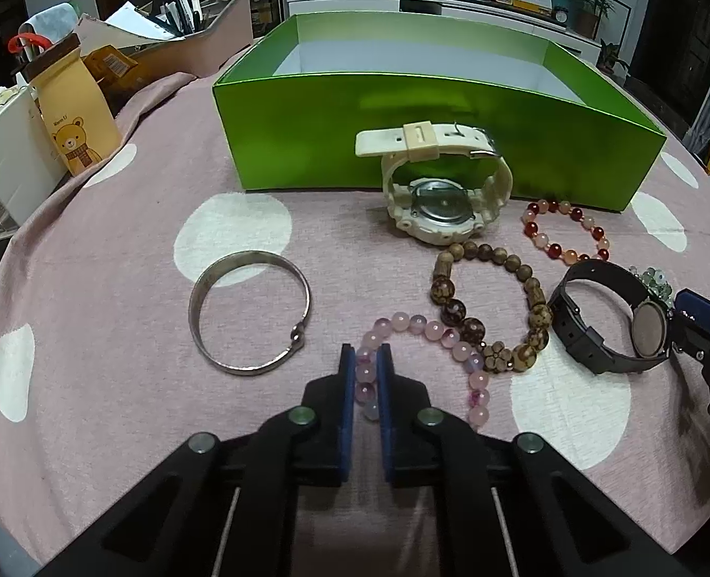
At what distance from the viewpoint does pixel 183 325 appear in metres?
0.140

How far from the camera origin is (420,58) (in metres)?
0.268

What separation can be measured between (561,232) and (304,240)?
0.502 ft

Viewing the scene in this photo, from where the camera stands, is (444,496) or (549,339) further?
(549,339)

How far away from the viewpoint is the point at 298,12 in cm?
123.0

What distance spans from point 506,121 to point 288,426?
0.163 meters

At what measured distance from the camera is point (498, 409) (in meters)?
0.117

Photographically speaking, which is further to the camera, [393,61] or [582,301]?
[393,61]

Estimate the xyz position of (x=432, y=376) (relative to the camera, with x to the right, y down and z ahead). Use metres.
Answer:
(0.032, 0.036, 0.126)

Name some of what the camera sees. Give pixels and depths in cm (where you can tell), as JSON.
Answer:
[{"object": "bear-print carton", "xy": [75, 117]}, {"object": "pink bead bracelet", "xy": [434, 330]}, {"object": "open green box", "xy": [329, 127], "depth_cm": 14.8}]

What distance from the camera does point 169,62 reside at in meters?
0.288

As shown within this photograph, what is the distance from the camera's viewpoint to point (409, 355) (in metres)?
0.132

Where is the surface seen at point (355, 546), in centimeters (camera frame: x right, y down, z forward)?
(-0.1, 9.5, 9.1)

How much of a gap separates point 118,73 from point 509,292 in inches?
17.99

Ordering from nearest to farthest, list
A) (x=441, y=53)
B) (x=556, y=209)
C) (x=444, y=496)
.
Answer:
(x=444, y=496)
(x=556, y=209)
(x=441, y=53)

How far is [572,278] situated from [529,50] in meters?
0.277

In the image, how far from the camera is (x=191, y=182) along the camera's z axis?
197 millimetres

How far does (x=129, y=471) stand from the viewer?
0.327ft
